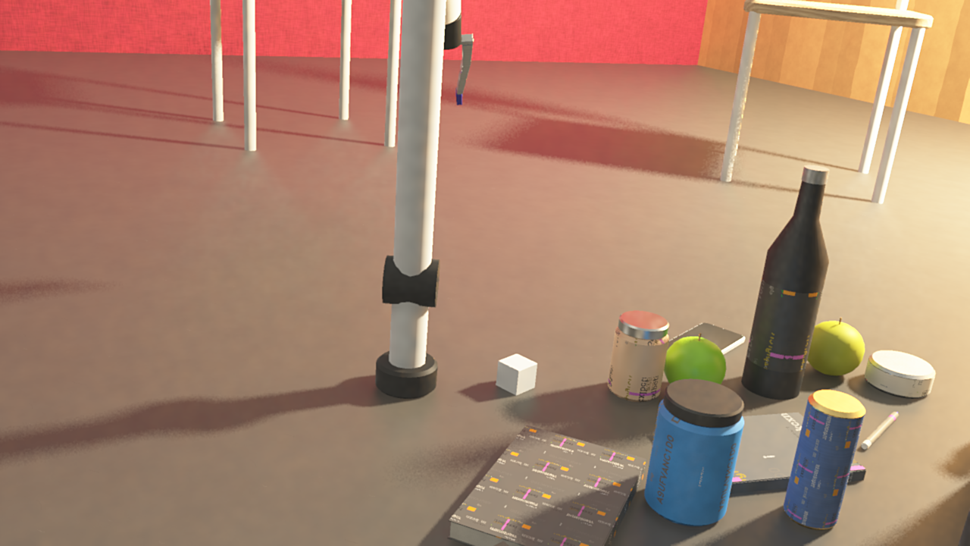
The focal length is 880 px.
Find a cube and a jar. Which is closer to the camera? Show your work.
Cube: at (516, 374), depth ≈ 109.1 cm
Jar: at (694, 452), depth ≈ 83.7 cm
Compare the depths: 83.7 < 109.1
Closer to the camera: jar
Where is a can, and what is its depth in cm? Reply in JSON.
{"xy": [899, 374], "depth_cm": 117.3}
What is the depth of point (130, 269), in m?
1.40
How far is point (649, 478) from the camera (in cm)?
89.0
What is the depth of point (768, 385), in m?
1.14
